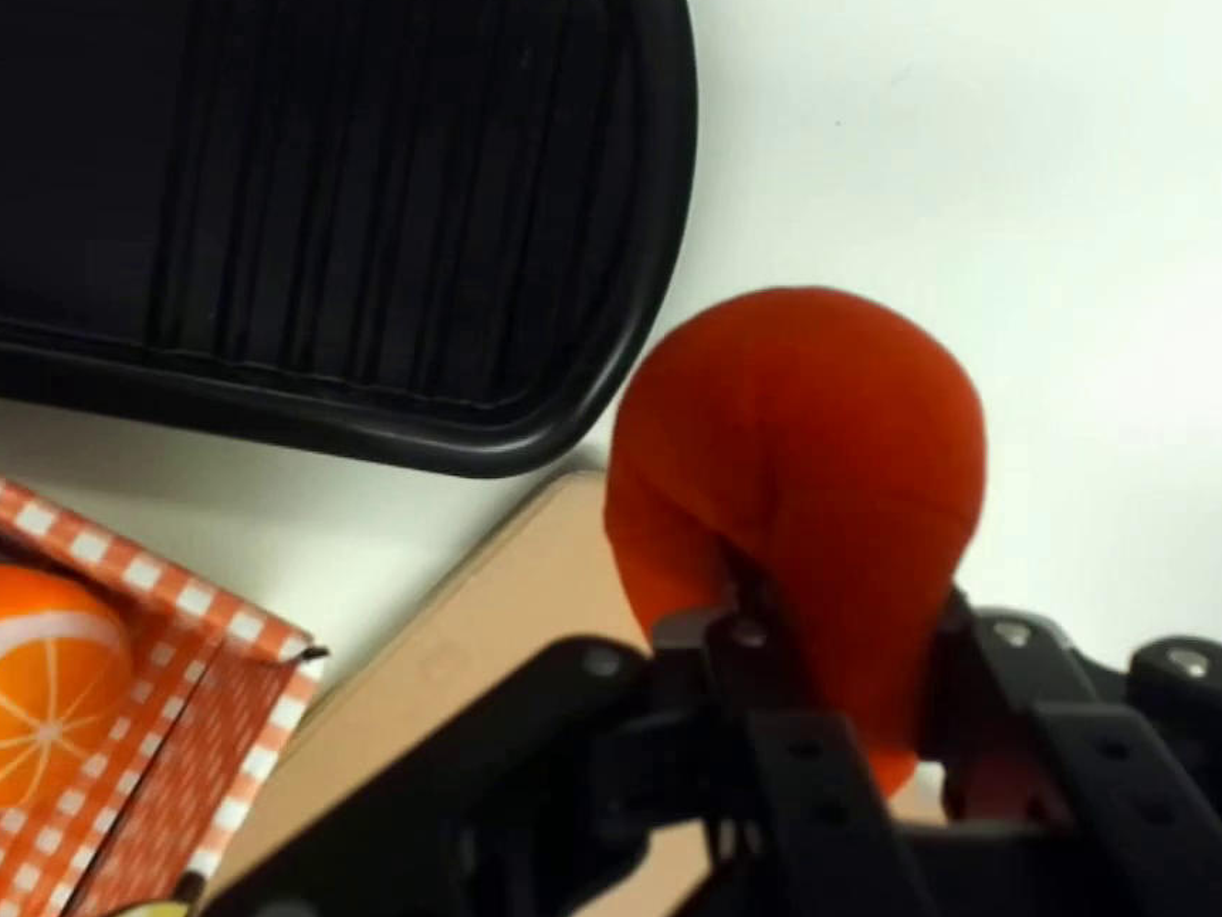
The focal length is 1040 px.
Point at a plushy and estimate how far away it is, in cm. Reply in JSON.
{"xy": [811, 433], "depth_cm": 13.8}
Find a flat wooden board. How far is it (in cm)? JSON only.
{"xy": [520, 585], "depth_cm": 29.0}
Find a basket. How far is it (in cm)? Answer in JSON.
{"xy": [193, 599], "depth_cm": 20.5}
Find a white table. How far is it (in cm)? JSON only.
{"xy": [1130, 230], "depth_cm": 30.8}
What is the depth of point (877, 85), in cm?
29.3
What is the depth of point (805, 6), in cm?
28.7
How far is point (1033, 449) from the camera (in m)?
0.313
